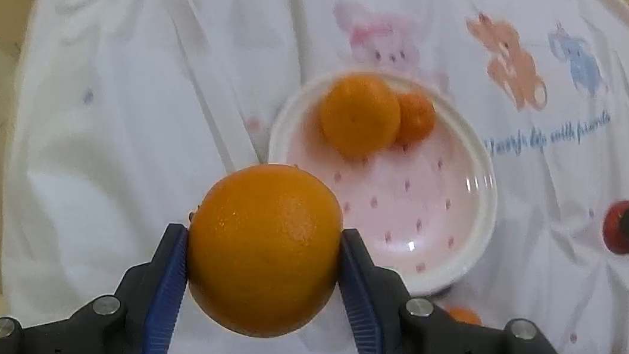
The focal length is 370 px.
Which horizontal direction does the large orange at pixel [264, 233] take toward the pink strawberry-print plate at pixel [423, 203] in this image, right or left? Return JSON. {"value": "right"}
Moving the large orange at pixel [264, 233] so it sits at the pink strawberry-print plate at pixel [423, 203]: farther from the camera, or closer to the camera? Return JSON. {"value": "farther"}
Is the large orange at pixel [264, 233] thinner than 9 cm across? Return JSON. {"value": true}
